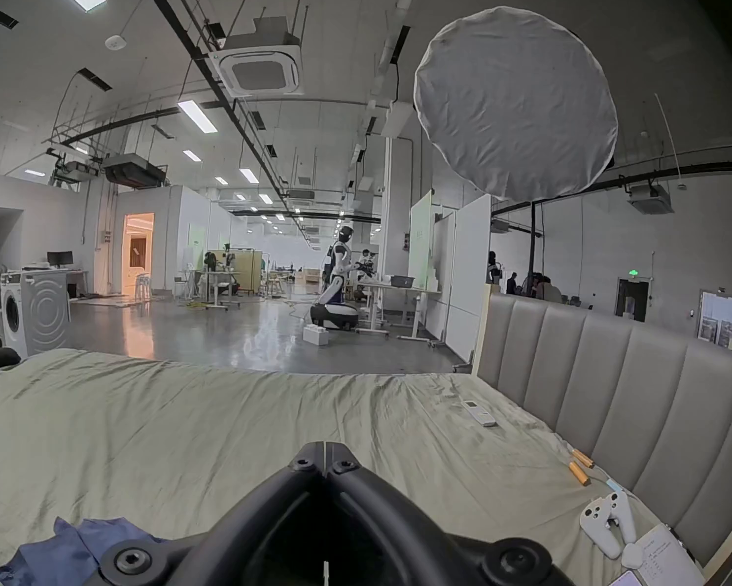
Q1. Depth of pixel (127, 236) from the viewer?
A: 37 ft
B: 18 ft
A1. B

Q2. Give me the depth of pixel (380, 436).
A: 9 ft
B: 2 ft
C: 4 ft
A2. B

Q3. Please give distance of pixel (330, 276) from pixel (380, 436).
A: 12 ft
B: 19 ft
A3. A

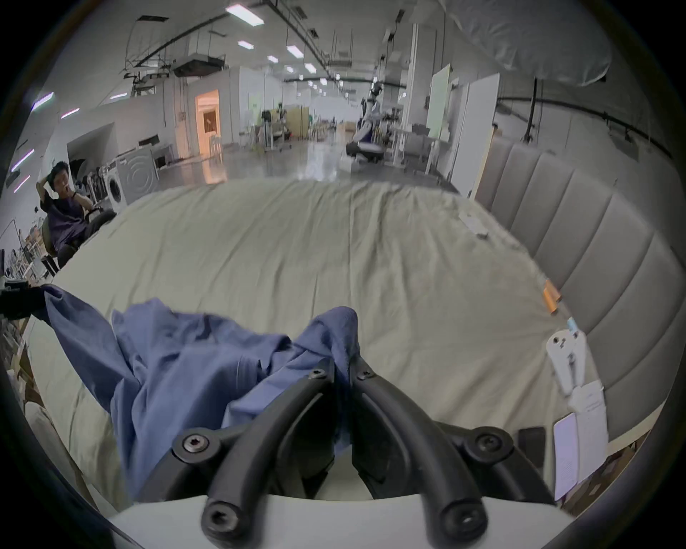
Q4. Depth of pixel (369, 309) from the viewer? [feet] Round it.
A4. 1 ft

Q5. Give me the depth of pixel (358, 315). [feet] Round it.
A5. 1 ft

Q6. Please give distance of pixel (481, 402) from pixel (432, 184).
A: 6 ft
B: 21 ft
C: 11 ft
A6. C

